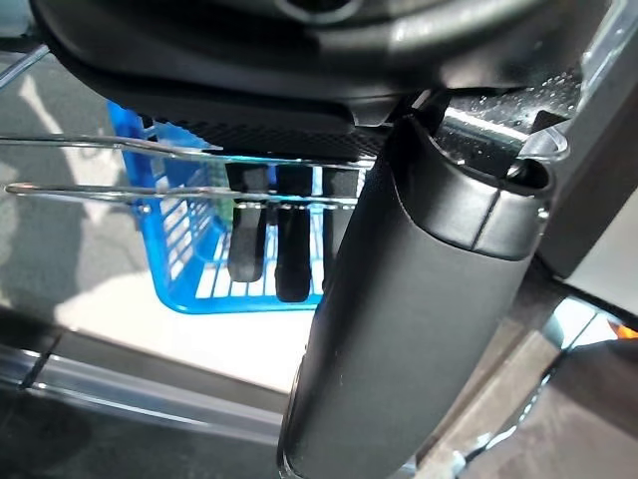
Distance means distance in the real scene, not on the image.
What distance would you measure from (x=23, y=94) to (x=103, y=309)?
1.105 feet

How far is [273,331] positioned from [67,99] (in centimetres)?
52.0

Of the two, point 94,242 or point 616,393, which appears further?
point 616,393

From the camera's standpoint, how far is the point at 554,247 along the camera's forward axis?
678 mm

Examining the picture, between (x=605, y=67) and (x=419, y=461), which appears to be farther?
(x=419, y=461)

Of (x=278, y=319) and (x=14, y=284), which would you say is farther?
(x=278, y=319)

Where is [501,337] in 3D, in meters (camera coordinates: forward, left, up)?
(0.815, -0.431, -0.259)

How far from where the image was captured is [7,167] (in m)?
0.445

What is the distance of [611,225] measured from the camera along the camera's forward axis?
68.6 centimetres

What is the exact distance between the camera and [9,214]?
0.462 m

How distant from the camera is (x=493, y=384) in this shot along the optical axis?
2.576ft

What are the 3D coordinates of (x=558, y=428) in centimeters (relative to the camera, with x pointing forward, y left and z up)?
(79.2, -55.9, -47.5)

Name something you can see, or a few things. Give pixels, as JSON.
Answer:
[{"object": "wire handles", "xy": [121, 143]}]

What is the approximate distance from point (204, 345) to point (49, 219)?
1.099 ft

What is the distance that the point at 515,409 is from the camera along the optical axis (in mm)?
854

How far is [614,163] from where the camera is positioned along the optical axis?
2.103ft

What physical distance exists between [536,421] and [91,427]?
0.970m

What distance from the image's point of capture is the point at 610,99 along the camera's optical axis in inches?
23.27
